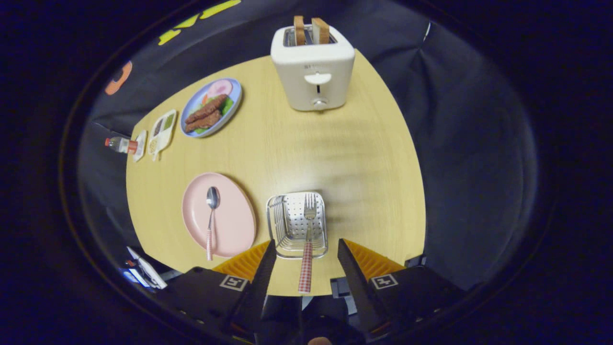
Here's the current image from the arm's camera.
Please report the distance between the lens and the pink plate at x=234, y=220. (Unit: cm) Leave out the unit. 28.1
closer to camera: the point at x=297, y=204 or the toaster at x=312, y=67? toaster at x=312, y=67
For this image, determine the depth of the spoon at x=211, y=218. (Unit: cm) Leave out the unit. 28.0
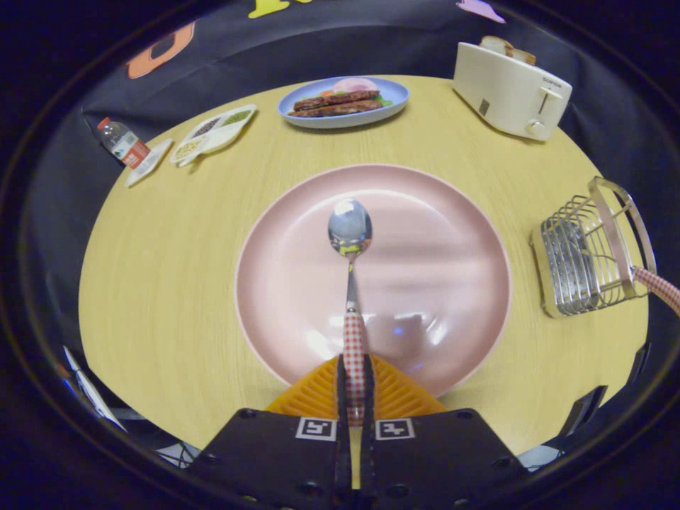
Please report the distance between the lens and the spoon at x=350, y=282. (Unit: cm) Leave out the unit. 16.1
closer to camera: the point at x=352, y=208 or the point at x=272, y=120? point at x=352, y=208
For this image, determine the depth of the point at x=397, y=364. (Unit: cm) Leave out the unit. 13.6
